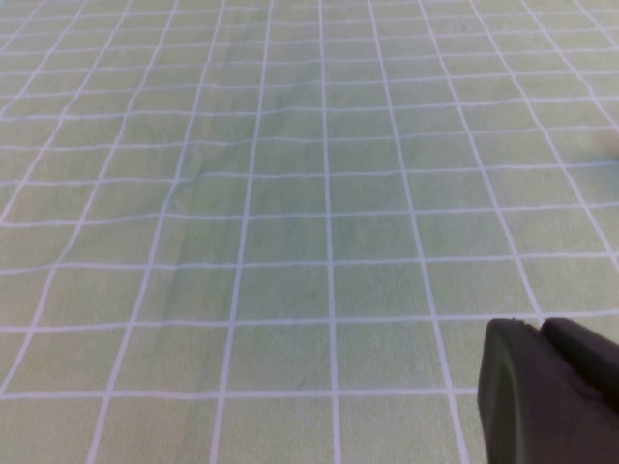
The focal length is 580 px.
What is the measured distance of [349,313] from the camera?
282 millimetres

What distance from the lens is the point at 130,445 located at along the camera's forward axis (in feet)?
0.772

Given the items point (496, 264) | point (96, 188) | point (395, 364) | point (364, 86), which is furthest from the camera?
point (364, 86)

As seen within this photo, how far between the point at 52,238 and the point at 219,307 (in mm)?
116

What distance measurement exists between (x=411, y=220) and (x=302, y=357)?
112 mm

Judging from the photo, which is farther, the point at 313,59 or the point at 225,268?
the point at 313,59

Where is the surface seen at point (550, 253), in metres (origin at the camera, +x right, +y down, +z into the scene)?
(0.127, 0.007, 0.306)

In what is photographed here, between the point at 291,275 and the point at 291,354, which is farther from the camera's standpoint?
the point at 291,275

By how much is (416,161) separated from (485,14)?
25.4cm

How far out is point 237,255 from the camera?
12.44 inches

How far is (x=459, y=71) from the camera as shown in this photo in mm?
465

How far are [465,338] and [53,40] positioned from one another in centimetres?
47.3

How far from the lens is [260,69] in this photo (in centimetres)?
48.5

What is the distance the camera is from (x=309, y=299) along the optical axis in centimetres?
29.0

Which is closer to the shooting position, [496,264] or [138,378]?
[138,378]

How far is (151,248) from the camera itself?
1.060 feet

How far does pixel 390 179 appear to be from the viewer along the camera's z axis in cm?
36.2

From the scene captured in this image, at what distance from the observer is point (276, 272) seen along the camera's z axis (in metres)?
0.305

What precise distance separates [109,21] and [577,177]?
451mm

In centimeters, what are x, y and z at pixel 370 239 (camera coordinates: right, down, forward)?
(3.6, 0.0, 32.1)

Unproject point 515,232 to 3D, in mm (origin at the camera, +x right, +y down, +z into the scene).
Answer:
(114, -4, 319)

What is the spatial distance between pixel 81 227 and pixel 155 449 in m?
0.156

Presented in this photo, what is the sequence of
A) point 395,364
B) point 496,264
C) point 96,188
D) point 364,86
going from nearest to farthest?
point 395,364
point 496,264
point 96,188
point 364,86
